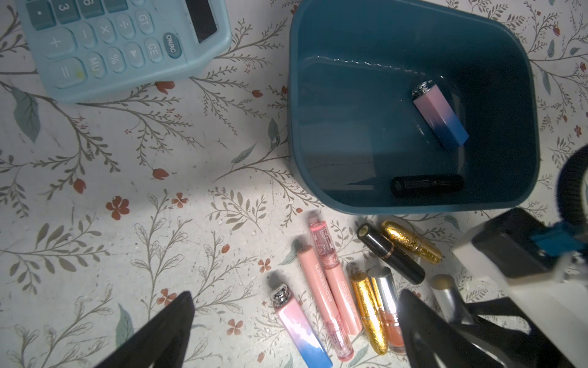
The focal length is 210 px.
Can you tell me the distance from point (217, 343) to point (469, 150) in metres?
0.327

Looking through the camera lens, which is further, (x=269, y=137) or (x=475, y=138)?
(x=475, y=138)

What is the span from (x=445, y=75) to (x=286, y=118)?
20.2 cm

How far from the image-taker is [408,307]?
0.281 feet

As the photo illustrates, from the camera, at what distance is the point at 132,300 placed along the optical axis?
16.5 centimetres

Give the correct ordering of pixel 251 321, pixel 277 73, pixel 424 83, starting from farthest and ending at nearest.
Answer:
pixel 424 83 → pixel 277 73 → pixel 251 321

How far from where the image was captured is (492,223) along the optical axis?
0.470 ft

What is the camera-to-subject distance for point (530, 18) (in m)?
0.308

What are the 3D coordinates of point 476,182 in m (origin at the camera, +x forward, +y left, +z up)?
(0.225, -0.199, 0.002)

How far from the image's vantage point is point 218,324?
0.179 metres

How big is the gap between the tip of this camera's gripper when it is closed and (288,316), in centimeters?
9.7

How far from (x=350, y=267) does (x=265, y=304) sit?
9.0 centimetres

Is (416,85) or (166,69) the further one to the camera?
(416,85)

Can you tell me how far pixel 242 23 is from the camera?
201mm

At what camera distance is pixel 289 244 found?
19.9 cm

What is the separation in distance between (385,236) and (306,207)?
88 mm

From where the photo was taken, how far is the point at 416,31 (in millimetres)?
197

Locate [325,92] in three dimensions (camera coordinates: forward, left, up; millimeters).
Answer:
(213, -33, 88)

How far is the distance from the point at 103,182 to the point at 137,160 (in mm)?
29

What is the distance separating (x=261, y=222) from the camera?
7.64 inches

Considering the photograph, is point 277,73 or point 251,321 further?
point 277,73

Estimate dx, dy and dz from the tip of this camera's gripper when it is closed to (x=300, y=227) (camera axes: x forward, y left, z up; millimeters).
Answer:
(108, -7, 10)

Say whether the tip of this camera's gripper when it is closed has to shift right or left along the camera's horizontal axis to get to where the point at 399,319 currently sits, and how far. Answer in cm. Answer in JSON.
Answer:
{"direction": "right", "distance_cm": 4.8}

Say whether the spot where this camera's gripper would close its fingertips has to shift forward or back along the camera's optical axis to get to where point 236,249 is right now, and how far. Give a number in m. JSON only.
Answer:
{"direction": "forward", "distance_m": 0.092}

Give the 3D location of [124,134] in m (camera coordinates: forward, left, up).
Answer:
(0.171, 0.141, 0.038)

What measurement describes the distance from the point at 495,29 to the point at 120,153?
35.3 cm

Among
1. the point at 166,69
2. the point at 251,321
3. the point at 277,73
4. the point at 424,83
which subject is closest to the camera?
the point at 166,69
